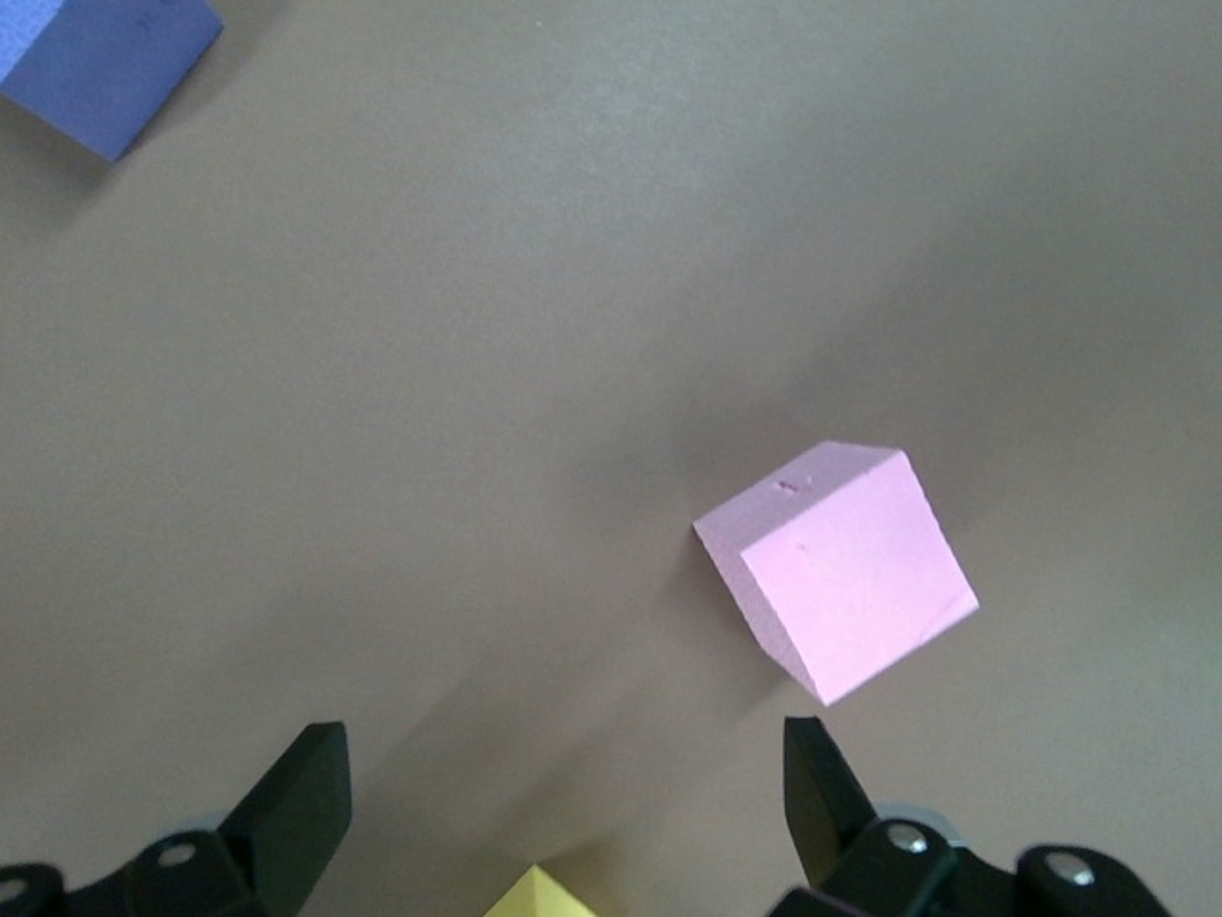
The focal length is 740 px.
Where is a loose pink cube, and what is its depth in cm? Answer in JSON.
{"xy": [841, 570], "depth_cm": 23.9}
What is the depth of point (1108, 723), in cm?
32.6
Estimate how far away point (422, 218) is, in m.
0.264
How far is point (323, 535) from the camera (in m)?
0.268
